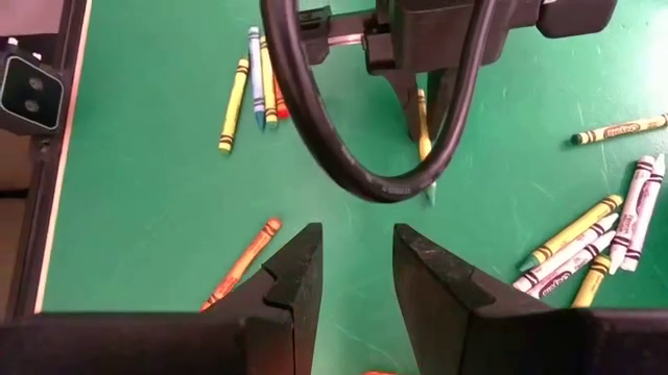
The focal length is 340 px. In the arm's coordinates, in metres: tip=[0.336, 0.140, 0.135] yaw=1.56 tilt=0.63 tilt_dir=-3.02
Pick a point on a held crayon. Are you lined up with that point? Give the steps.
Held crayon: pixel (424, 135)
Going straight down, the gripper lands at: (364, 262)
Gap right in the image ≈ 0.046 m
Gap up in the image ≈ 0.093 m
Image right, in the arm's axes = (cos(yaw), sin(yaw)) = (cos(1.56), sin(1.56)) = (0.011, 1.000)
Image up, in the arm's axes = (-sin(yaw), cos(yaw)) = (-1.000, 0.011)
Move = gap right × image right + gap up × image up = 0.046 × (0.011, 1.000) + 0.093 × (-1.000, 0.011) = (-0.092, 0.047) m
Target = tip + move = (0.336, 0.140) + (-0.092, 0.047) = (0.244, 0.187) m
Length of the move = √((-0.092)² + 0.047²) = 0.103 m
Lined up (within 0.02 m)? 0.103 ≥ 0.02, so no
